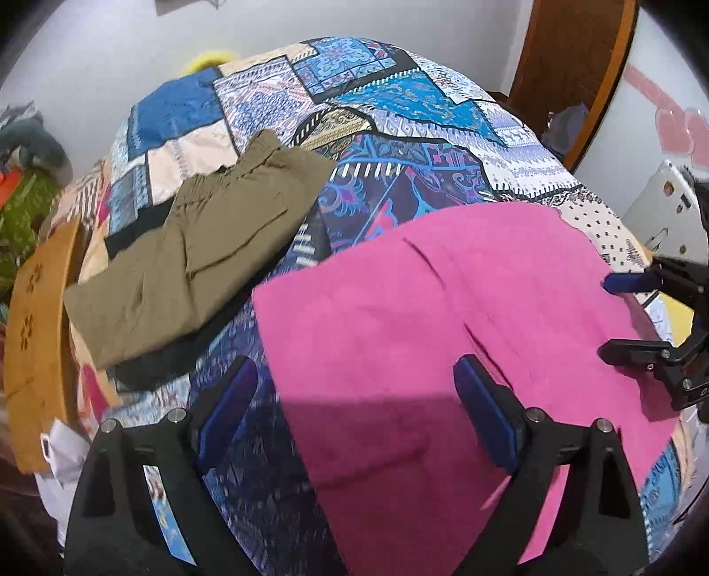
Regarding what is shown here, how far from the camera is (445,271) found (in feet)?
0.457

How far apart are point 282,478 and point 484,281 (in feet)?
0.485

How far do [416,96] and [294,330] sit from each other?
483 mm

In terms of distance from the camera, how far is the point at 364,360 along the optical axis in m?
0.116

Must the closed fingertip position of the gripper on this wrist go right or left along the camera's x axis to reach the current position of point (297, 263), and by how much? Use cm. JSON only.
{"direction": "left", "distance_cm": 3.9}

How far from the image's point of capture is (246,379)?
96 mm

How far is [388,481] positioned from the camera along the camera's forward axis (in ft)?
0.290

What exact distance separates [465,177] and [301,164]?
0.568ft

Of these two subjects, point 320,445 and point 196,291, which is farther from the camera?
point 196,291

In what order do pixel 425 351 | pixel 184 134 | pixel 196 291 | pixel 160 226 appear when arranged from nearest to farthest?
1. pixel 425 351
2. pixel 196 291
3. pixel 160 226
4. pixel 184 134

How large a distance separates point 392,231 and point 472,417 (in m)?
0.118

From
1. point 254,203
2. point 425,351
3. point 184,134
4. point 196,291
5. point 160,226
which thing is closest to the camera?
point 425,351

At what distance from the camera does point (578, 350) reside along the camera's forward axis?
0.113m

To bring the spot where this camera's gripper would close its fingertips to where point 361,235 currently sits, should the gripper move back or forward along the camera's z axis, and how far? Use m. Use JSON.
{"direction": "forward", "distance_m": 0.067}

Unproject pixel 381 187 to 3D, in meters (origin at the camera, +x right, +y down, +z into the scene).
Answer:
(0.021, -0.082, 0.216)

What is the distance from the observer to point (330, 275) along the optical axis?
148 millimetres

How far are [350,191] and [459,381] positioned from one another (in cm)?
16.0

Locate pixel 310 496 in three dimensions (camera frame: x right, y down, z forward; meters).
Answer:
(-0.022, 0.100, 0.100)

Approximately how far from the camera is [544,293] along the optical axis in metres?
0.135

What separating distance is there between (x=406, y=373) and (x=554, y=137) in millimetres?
1893

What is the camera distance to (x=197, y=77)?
396 mm

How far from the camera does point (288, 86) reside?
43.2 centimetres

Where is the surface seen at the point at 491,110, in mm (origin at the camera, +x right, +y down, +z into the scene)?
(242, -314, 369)

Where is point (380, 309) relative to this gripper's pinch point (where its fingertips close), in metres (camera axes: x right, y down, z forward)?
(0.012, -0.024, 0.000)

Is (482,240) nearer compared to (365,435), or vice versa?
(365,435)

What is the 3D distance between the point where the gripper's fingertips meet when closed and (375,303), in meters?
0.028

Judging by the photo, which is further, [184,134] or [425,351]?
[184,134]
